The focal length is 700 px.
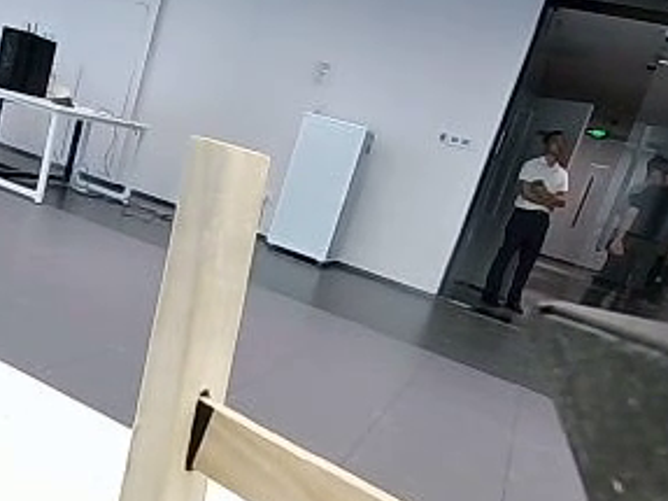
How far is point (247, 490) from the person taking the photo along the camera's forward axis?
0.25 metres

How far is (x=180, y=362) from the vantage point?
0.806 ft

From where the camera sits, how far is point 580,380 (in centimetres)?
8.7

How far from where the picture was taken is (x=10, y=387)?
52.0 cm

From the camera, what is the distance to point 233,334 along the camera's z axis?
0.27m

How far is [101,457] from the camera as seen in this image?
469mm

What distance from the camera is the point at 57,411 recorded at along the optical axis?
51.5 centimetres
